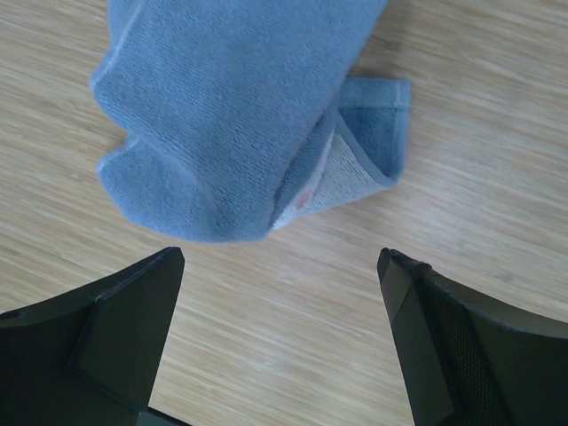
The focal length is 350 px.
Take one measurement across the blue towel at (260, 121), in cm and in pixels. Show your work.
Real size ~ 15.4 cm
Edges: (114, 121), (406, 121)
Apparent size = 406 - 114 = 292 px
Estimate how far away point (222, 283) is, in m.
0.257
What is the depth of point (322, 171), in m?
0.191
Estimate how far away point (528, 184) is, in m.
0.189
